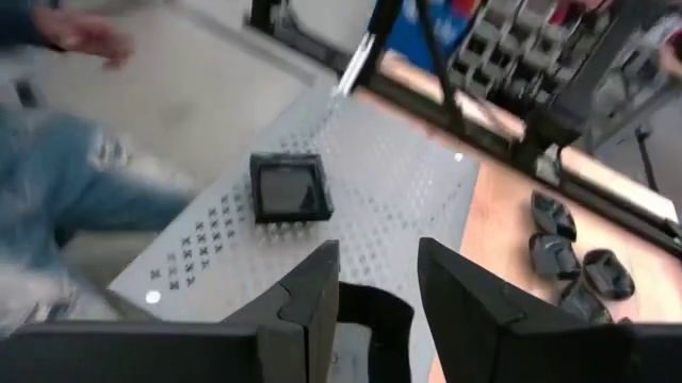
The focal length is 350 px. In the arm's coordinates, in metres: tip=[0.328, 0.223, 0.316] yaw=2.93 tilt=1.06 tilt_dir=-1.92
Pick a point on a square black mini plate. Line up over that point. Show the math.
Square black mini plate: at (292, 200)
Spot straight below the gripper: (300, 371)
Offset right in the picture ~ -0.021 m
Offset up in the picture ~ 0.124 m
Picture right, in the arm's axes = (cos(yaw), sin(yaw)) = (cos(2.93), sin(2.93)) = (-0.978, 0.210)
Picture up, in the arm's axes = (-sin(yaw), cos(yaw)) = (-0.210, -0.978)
Move = offset right * picture right + offset up * picture up = -0.021 * (-0.978, 0.210) + 0.124 * (-0.210, -0.978) = (-0.006, -0.126) m
Goal = tip + move = (0.328, 0.223) + (-0.006, -0.126) = (0.322, 0.097) m
Distance to move = sqrt((-0.006)**2 + (-0.126)**2) = 0.126 m
Lined up already (within 0.02 m)? 0.126 >= 0.02, so no
